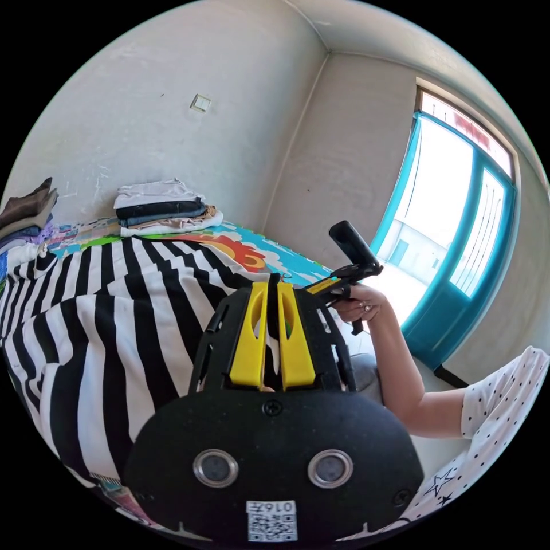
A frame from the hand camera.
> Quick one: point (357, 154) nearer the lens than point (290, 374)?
no
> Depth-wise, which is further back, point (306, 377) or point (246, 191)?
point (246, 191)
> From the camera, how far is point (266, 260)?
approximately 22.7 inches
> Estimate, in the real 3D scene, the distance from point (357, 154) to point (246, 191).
approximately 45.3 inches
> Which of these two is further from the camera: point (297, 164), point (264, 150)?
point (297, 164)
